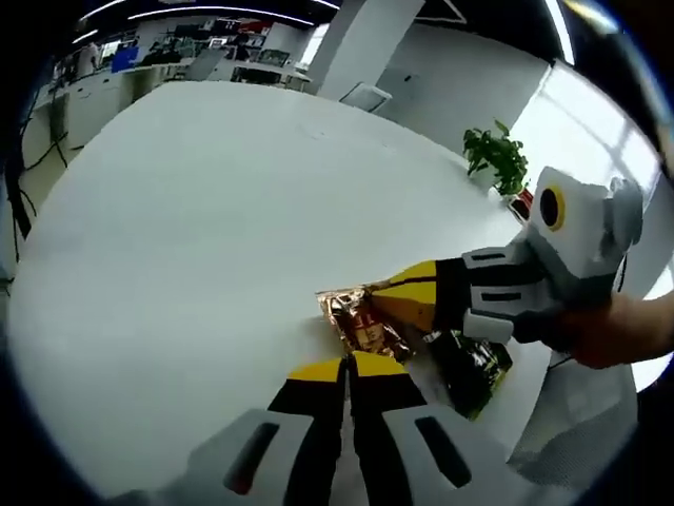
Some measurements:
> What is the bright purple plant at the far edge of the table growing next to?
The plant is green, not purple, and it stands near the bright window.
> distance from camera to the spot at pixel (x=450, y=118)?
217.0 cm.
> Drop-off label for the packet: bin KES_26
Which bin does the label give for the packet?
The label gives bin KES_26.
> the crinkled gold-and-red foil sachet at pixel (x=363, y=325) further from lens than the dark green sachet at pixel (x=471, y=364)
Write 1 for yes and 0 for no.
0
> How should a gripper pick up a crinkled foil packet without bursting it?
Pinch it gently by an edge
> what's the real distance the dark green sachet at pixel (x=471, y=364) to the spot at pixel (x=376, y=269)
13.3 cm.
> Quick one: depth of the white worktop at pixel (x=190, y=221)?
15.9 cm.
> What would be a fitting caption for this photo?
Yellow-tipped grippers at work over shiny packets on a white table in an office.
